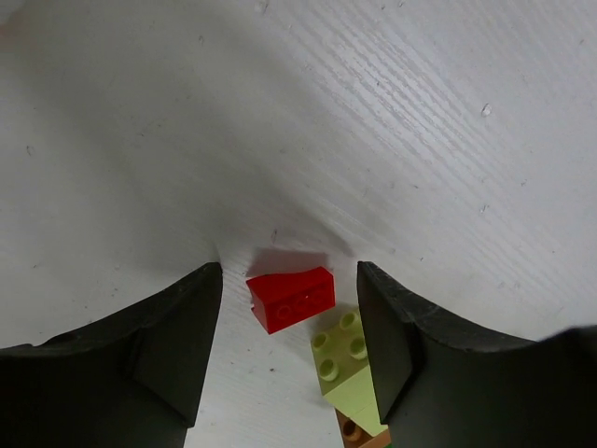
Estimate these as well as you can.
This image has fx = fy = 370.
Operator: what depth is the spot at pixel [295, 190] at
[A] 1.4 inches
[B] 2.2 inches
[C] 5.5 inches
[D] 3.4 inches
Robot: C
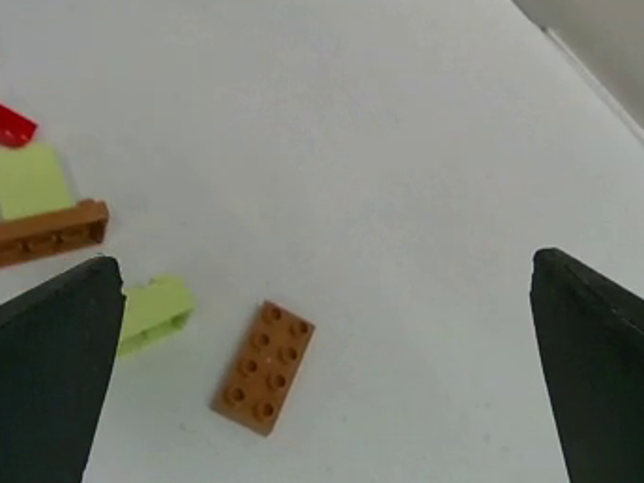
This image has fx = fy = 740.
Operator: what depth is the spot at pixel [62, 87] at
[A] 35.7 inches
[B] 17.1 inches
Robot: B
